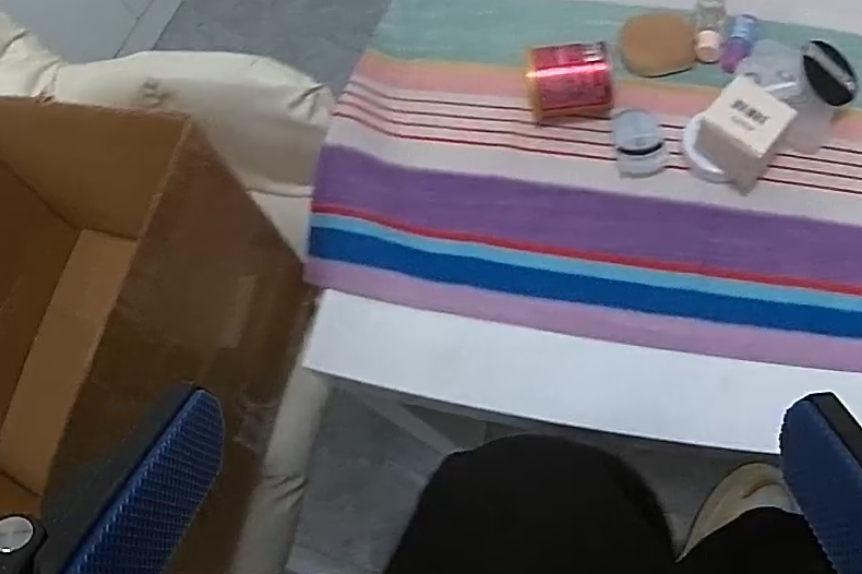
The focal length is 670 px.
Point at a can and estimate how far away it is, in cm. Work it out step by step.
Pixel: (572, 80)
Edges: (526, 86), (612, 76)
Apparent span = √((612 − 526)² + (86 − 76)²) = 87 px
Real span ≈ 6.4 cm
Distance from the camera = focal length × real span / apparent span = 670 × 6.4 / 87 = 49.3 cm
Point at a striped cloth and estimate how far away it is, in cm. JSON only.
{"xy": [670, 254], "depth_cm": 46.2}
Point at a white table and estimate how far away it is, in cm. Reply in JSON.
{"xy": [605, 385], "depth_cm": 42.5}
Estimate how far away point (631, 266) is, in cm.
46.2
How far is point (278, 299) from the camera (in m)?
0.48
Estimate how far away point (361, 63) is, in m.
0.57
